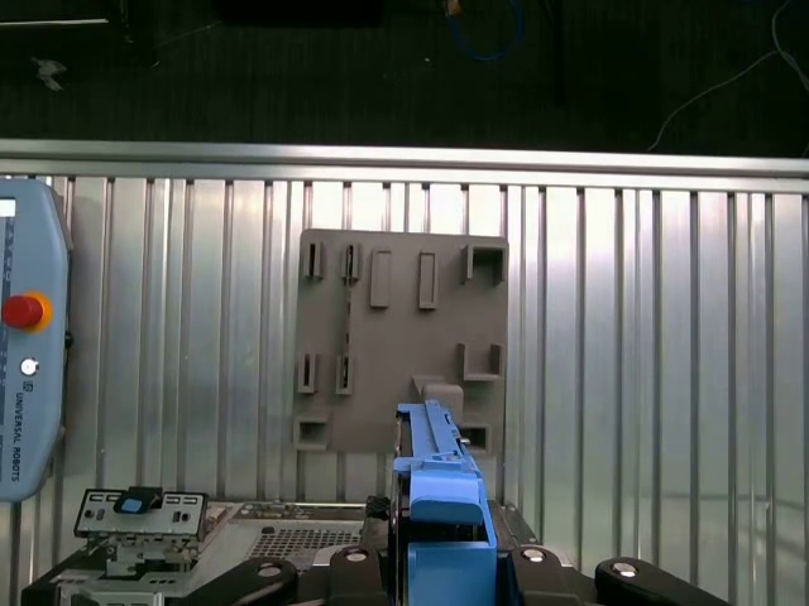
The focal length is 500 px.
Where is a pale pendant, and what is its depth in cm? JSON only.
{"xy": [25, 378], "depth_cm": 44.7}
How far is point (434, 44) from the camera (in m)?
1.316
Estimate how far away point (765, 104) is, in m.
1.351
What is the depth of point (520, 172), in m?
0.509
